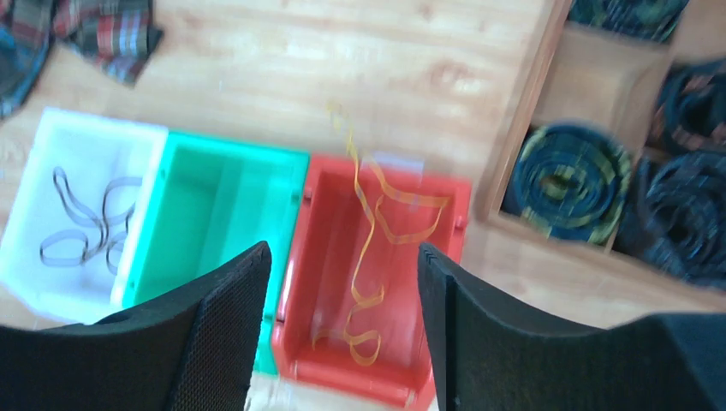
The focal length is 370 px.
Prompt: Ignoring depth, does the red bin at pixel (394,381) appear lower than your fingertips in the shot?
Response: Yes

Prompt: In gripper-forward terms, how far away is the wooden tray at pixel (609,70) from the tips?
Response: 22.0 centimetres

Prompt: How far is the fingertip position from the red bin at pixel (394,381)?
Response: 17.4 centimetres

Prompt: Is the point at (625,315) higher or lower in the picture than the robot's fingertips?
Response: Lower

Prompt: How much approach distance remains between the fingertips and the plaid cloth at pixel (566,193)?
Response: 10.2 centimetres

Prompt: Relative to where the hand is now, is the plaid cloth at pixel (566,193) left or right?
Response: Right

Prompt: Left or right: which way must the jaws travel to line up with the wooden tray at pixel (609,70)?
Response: Right

